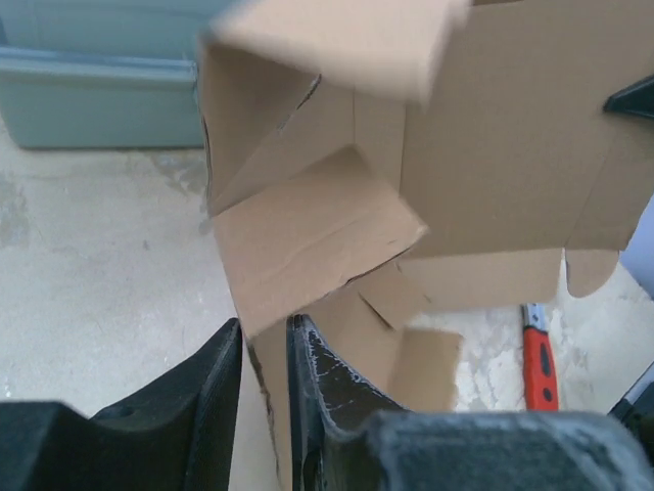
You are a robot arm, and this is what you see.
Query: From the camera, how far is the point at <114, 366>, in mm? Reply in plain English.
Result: 329 millimeters or so.
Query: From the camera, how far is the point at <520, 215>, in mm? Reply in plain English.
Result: 439 millimeters or so.
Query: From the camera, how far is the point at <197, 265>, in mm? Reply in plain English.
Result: 404 millimeters or so.
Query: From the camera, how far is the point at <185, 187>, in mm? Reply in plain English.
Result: 445 millimeters or so.
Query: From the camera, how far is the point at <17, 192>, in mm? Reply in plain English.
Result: 370 millimeters or so.
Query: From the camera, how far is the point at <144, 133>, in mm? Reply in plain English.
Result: 422 millimeters or so.
